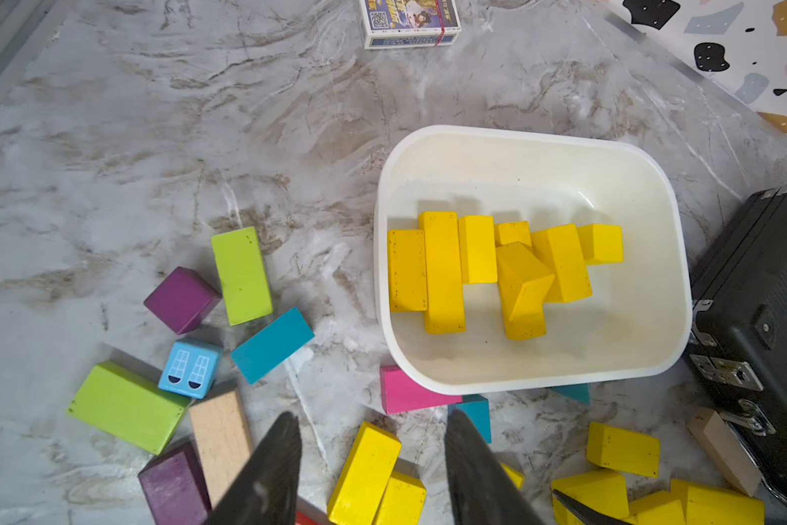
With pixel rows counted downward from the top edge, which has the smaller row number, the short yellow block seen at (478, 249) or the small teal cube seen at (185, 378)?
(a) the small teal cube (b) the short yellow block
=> (b)
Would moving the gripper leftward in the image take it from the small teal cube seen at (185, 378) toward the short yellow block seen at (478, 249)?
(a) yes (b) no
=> (b)
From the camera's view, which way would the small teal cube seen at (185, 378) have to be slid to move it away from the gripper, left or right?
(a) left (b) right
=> (a)
